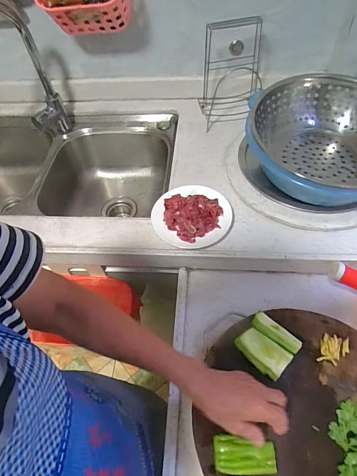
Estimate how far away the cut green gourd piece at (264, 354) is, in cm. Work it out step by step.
Edge pixels: (237, 336), (284, 369)
True span ≈ 9.0 cm
Apparent span = √((284 - 237)² + (369 - 336)²) = 57 px
Focal length ≈ 310 px
Distance = focal length × true span / apparent span = 310 × 9.0 / 57 = 48.9 cm
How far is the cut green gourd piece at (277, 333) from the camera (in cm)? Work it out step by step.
Edge pixels: (253, 316), (299, 351)
True span ≈ 9.0 cm
Apparent span = √((299 - 253)² + (351 - 316)²) = 58 px
Distance = focal length × true span / apparent span = 310 × 9.0 / 58 = 48.1 cm
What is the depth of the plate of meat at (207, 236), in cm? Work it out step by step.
Edge pixels: (150, 217), (233, 217)
True span ≈ 17.0 cm
Apparent span = 233 - 150 = 83 px
Distance = focal length × true span / apparent span = 310 × 17.0 / 83 = 63.5 cm
